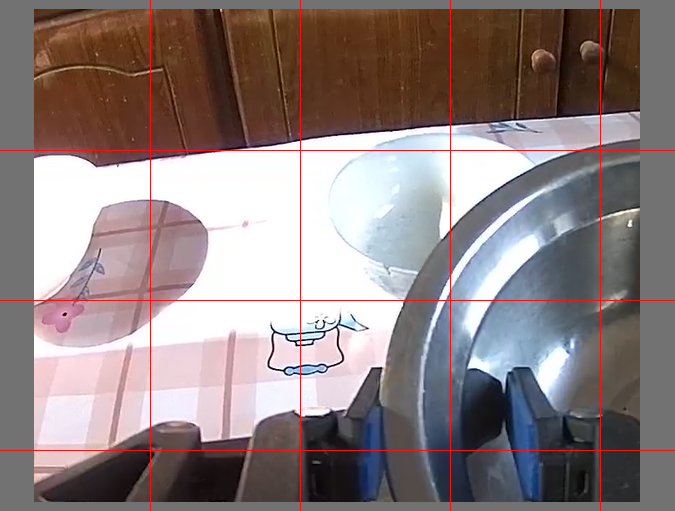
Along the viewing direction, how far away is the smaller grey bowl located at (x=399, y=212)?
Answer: 39.6 cm
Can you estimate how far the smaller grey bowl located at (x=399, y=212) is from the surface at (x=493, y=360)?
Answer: 24.6 cm
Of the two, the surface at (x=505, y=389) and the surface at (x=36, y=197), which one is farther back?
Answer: the surface at (x=36, y=197)
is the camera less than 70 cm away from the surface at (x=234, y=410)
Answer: yes
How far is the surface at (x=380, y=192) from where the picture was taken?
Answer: 39.0 cm
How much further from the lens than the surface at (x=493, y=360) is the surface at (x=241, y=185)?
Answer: 32.9 cm
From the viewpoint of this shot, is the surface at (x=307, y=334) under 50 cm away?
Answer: yes
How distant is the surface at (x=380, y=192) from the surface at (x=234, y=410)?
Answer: 15.9 cm
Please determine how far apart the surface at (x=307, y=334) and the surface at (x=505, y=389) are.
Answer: 22.6 cm
